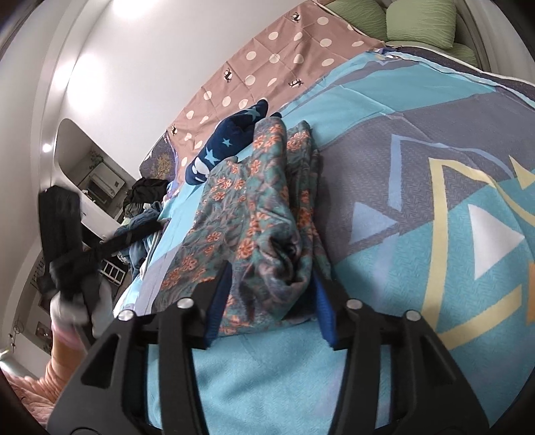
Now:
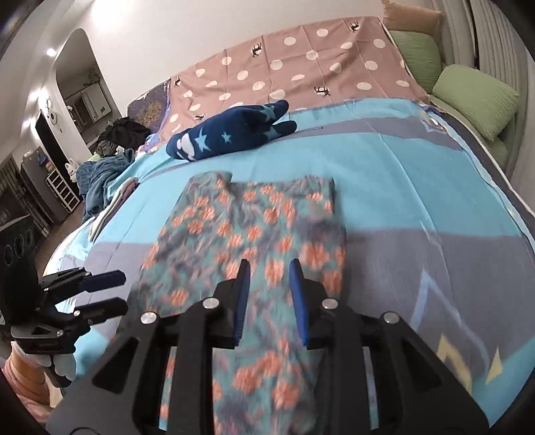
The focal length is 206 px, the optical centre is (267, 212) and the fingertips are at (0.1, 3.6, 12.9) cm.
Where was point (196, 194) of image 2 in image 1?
[215, 180]
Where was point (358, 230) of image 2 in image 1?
[332, 139]
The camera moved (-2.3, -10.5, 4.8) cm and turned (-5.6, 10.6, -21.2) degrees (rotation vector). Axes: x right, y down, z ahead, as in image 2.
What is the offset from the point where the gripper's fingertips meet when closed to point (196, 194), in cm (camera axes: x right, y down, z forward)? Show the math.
Match in image 1: (215, 180)
Lens distortion: small
With the camera's turn undone = (215, 180) rotated by (5.6, -10.6, 21.2) degrees = (192, 131)
Disparity in y = 131 - 194 = -63 px
Pixels from centre = 131 - 212 = -81 px
Depth = (focal length * move down - pixels from centre * move ahead) / disparity = (206 * (-10.5) - (-81) * 4.8) / (-63) = (-2163 - (-388.8)) / (-63) = -1774.2 / (-63) = 28.2 cm
Right of the camera ≈ -10.2 cm
Down from the camera ≈ -2.4 cm
Offset = (right, down, depth) - fingertips = (-10.2, -2.4, 28.2) - (0.1, 3.6, 12.9) = (-10.3, -6.0, 15.3) cm
Between the fingers? no
